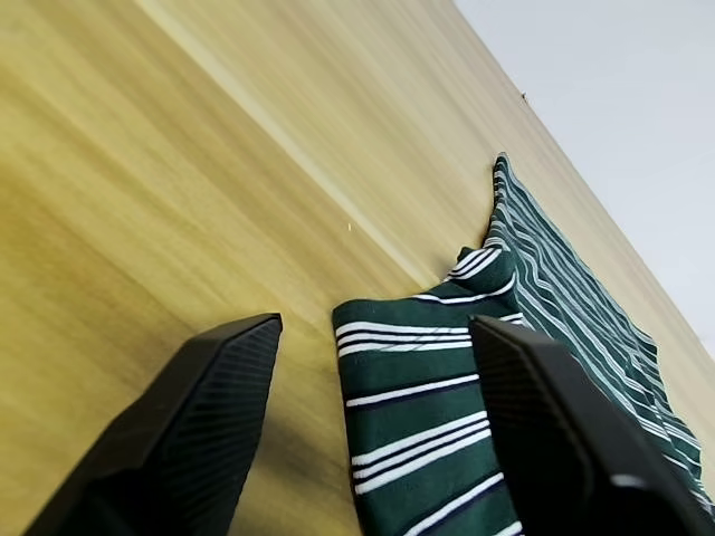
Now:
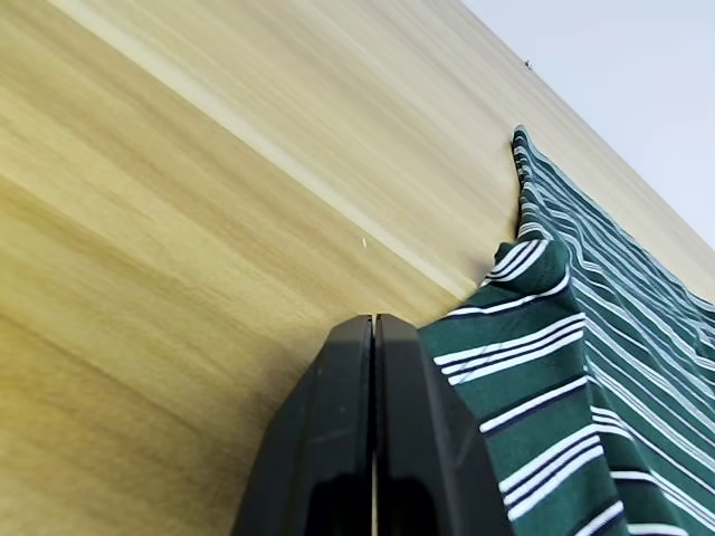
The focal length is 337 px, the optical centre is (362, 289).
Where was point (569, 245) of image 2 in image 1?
[526, 262]
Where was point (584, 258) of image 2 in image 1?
[539, 276]
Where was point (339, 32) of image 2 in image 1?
[352, 42]
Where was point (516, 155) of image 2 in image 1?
[495, 178]
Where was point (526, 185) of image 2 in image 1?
[499, 206]
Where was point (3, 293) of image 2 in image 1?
[66, 209]
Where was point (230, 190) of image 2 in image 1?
[244, 163]
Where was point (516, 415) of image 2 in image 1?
[453, 380]
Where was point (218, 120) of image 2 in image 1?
[240, 103]
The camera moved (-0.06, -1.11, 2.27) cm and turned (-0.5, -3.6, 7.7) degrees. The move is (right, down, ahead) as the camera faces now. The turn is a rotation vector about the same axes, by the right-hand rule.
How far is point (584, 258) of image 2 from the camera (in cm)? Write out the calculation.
Match in image 1: (539, 276)
Lens distortion: small
Corrected for the turn = (539, 276) rotated by (0.5, 3.6, -7.7) degrees = (563, 247)
Parallax in x = 563 - 584 = -21 px
Pixels from centre = 563 - 362 = 201 px
Depth = (focal length × move right - pixels from centre × move ahead) / parallax = (337 × (-0.06) - 201 × 2.27) / (-21) = (-20.22 - 456.27) / (-21) = -476.49 / (-21) = 22.7 cm
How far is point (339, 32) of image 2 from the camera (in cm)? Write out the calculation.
Match in image 1: (352, 42)
Lens distortion: small
Corrected for the turn = (352, 42) rotated by (0.5, 3.6, -7.7) degrees = (340, 40)
Parallax in y = 40 - 32 = 8 px, too small to triangulate
Depth by eye ≈ 21.9 cm
